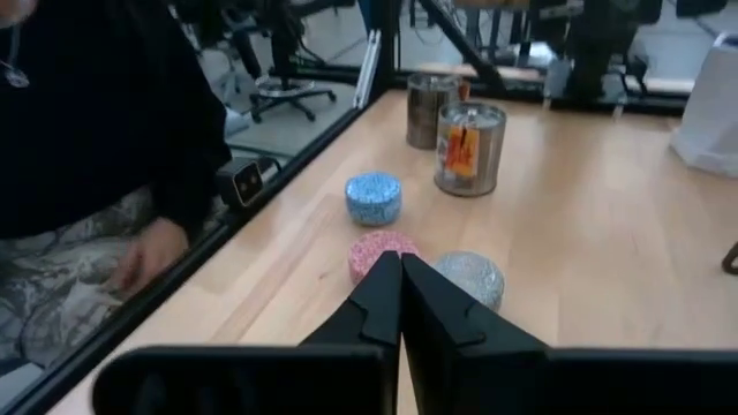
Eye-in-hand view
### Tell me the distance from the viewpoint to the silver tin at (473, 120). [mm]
402 millimeters.

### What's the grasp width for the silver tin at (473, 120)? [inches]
2.7 inches.

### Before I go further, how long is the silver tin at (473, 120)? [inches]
4.2 inches.

